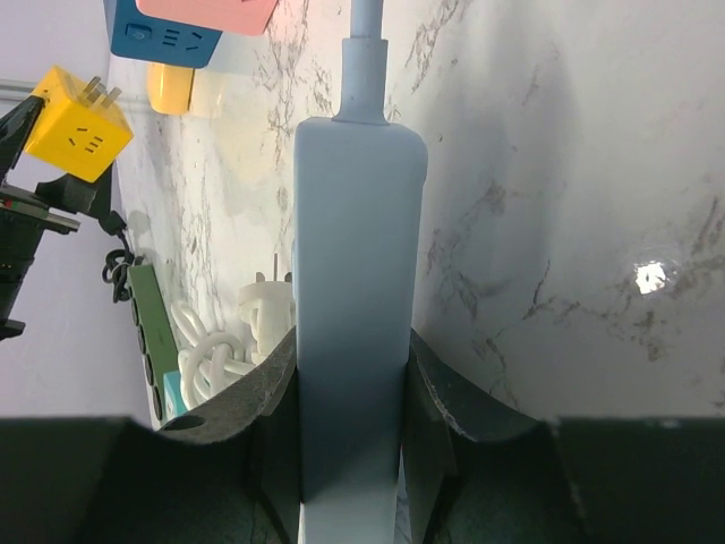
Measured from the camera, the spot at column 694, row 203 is 8.0 cm away.
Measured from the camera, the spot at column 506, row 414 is 7.6 cm away.
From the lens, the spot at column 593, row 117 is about 9.4 cm away.
